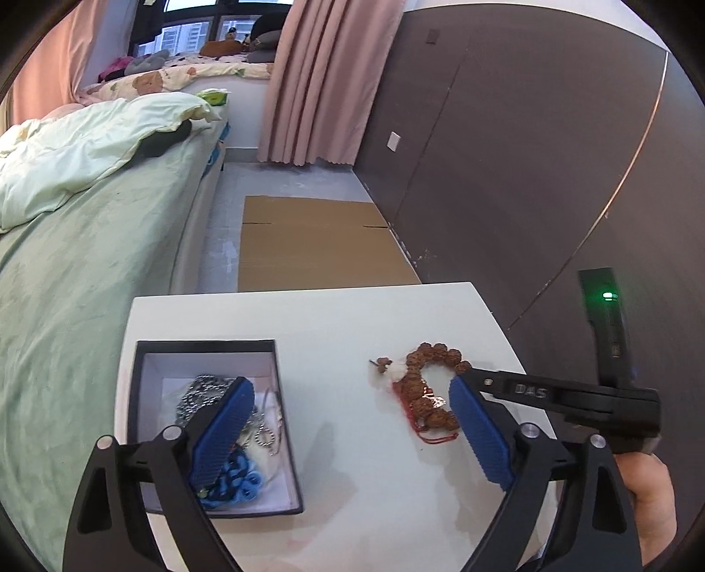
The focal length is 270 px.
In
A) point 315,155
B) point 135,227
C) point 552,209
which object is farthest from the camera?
point 315,155

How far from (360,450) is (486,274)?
0.726 metres

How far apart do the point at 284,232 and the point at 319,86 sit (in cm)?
86.5

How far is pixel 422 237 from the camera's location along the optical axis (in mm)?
1060

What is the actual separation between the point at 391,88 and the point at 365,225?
2.702 feet

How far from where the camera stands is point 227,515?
0.102m

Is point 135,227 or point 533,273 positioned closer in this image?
point 135,227

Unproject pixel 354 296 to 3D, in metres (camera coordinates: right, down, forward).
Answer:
(0.002, -0.005, 0.312)

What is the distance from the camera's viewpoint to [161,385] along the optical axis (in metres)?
0.180

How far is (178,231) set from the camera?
1.443 feet

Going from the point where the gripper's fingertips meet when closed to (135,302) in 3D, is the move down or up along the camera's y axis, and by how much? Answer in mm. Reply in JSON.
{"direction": "up", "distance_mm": 33}

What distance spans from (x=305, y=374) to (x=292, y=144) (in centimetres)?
150.1

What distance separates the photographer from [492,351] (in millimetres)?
306

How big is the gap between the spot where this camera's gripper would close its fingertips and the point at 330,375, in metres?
0.116

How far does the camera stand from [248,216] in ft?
3.598

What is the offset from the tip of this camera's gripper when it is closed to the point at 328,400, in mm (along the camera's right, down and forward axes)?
(-21, 51, 93)

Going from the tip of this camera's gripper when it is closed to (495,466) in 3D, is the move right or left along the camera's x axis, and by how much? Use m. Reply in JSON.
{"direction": "right", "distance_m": 0.045}

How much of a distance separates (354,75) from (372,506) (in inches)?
66.62

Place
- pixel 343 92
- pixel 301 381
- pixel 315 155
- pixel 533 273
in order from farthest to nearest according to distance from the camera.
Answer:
1. pixel 315 155
2. pixel 343 92
3. pixel 533 273
4. pixel 301 381

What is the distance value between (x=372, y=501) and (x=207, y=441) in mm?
165

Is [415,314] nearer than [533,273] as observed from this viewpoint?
Yes

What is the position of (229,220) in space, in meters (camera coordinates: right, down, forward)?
(-0.533, -0.353, 1.051)

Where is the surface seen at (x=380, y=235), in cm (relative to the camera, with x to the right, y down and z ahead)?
(13.2, -30.9, 123.2)

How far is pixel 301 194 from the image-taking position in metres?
1.317

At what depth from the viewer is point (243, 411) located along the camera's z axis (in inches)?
3.89

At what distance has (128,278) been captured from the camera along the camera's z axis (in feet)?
0.811

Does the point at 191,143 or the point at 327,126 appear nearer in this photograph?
the point at 191,143
